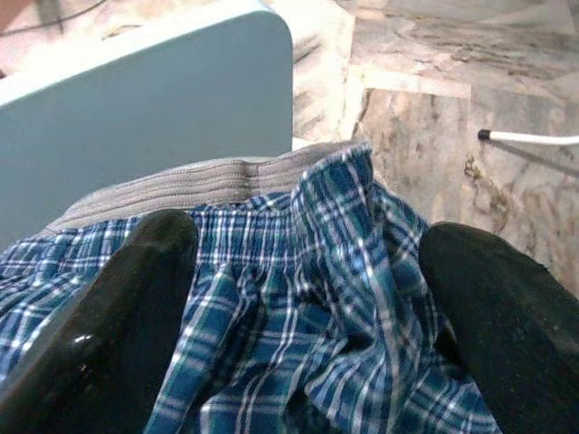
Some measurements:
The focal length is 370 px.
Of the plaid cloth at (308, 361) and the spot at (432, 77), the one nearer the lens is the plaid cloth at (308, 361).
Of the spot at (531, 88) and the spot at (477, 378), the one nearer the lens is the spot at (477, 378).
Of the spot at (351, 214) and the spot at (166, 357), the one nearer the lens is the spot at (166, 357).
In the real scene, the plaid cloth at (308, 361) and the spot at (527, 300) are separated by 6.8 cm, point to point.
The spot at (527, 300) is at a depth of 6.4 cm.
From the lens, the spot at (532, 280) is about 6.7 cm away.
